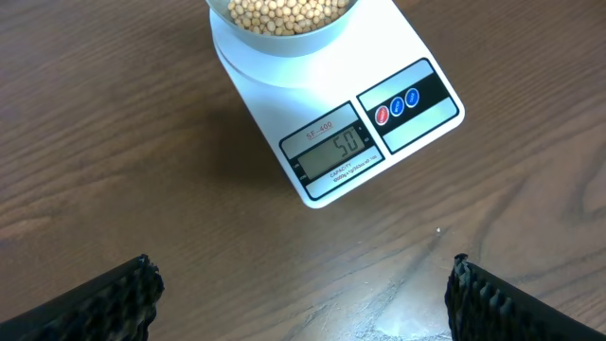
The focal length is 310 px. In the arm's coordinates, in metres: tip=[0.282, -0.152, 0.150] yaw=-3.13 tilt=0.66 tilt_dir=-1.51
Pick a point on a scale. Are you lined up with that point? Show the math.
Scale: at (421, 117)
Going straight down, the gripper lands at: (312, 252)
Offset right in the picture ≈ 0.088 m
Offset up in the picture ≈ 0.106 m
Picture right, in the arm's axes = (cos(yaw), sin(yaw)) = (cos(-3.13), sin(-3.13)) = (-1.000, -0.012)
Picture up, in the arm's axes = (-sin(yaw), cos(yaw)) = (0.012, -1.000)
Move = offset right * picture right + offset up * picture up = 0.088 * (-1.000, -0.012) + 0.106 * (0.012, -1.000) = (-0.087, -0.107) m
New position = tip + move = (0.282, -0.152) + (-0.087, -0.107) = (0.195, -0.259) m
Length of the move = sqrt((-0.087)^2 + (-0.107)^2) = 0.138 m
Lined up (within 0.02 m)? 0.138 >= 0.02, so no
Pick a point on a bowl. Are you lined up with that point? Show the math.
Bowl: at (285, 45)
Going straight down, the gripper lands at: (312, 252)
Offset right in the picture ≈ -0.016 m
Offset up in the picture ≈ 0.137 m
Picture right, in the arm's axes = (cos(yaw), sin(yaw)) = (cos(-3.13), sin(-3.13)) = (-1.000, -0.012)
Picture up, in the arm's axes = (-sin(yaw), cos(yaw)) = (0.012, -1.000)
Move = offset right * picture right + offset up * picture up = -0.016 * (-1.000, -0.012) + 0.137 * (0.012, -1.000) = (0.018, -0.137) m
New position = tip + move = (0.282, -0.152) + (0.018, -0.137) = (0.300, -0.289) m
Length of the move = sqrt(0.018^2 + (-0.137)^2) = 0.138 m
Lined up (within 0.02 m)? 0.138 >= 0.02, so no
